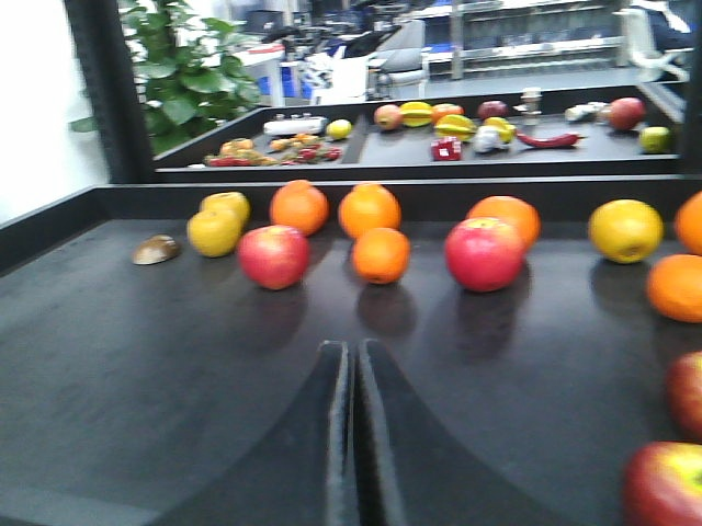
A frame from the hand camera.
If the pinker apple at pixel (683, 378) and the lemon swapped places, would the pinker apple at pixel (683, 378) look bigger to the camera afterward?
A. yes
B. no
B
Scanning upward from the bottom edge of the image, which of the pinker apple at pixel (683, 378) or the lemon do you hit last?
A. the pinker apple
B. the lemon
B
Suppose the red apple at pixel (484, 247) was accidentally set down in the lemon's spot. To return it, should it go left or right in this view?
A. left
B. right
A
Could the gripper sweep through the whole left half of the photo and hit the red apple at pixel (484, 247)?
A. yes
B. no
B
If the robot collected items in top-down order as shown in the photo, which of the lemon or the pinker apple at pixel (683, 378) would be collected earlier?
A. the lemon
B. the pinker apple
A
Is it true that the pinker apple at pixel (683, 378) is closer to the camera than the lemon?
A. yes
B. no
A
